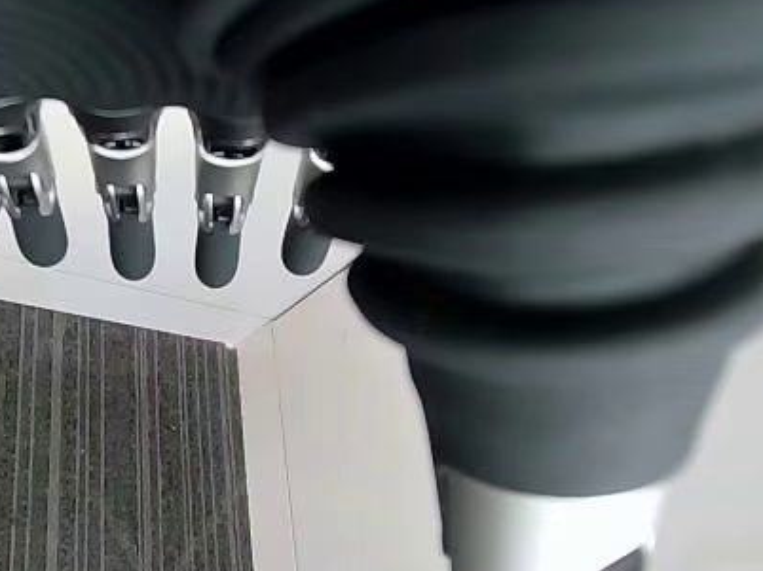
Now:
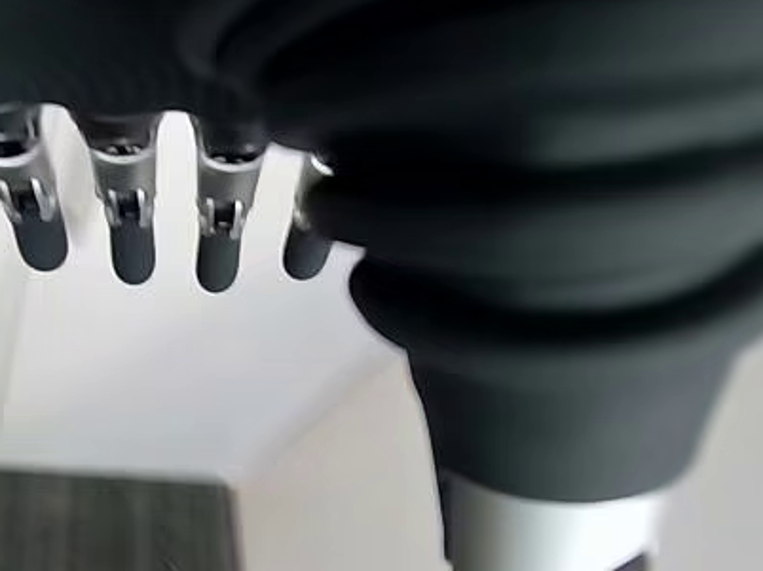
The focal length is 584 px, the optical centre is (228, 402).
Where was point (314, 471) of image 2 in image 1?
[348, 336]
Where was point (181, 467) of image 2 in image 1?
[187, 328]
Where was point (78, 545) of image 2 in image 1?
[79, 396]
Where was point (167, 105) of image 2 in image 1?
on the gripper
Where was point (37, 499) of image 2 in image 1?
[34, 342]
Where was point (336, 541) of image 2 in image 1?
[371, 408]
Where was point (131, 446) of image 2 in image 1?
[140, 297]
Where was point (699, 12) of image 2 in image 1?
on the gripper
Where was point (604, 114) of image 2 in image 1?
on the gripper
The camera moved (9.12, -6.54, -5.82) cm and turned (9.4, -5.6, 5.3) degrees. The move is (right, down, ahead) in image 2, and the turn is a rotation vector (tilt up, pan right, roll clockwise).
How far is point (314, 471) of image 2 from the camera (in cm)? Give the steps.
Same point in image 1: (348, 336)
Lens distortion: small
With the camera's turn undone = (348, 336) rotated by (-9.4, 5.6, -5.3) degrees = (406, 418)
Shift in x = 406 − 314 = 92 px
Pixels from centre = 406 − 228 = 178 px
Depth = (focal length × move right − pixels from centre × move ahead) ÷ shift = (584 × 9.12 − 178 × (-5.82)) ÷ 92 = (5326.08 − (-1035.96)) ÷ 92 = 6362.04 ÷ 92 = 69.2 cm
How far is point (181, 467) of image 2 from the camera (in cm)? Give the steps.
Same point in image 1: (187, 328)
Lens distortion: small
With the camera's turn undone = (187, 328) rotated by (-9.4, 5.6, -5.3) degrees = (242, 426)
Shift in x = 242 − 181 = 61 px
Pixels from centre = 242 − 228 = 14 px
Depth = (focal length × move right − pixels from centre × move ahead) ÷ shift = (584 × 9.12 − 14 × (-5.82)) ÷ 61 = (5326.08 − (-81.48)) ÷ 61 = 5407.56 ÷ 61 = 88.6 cm
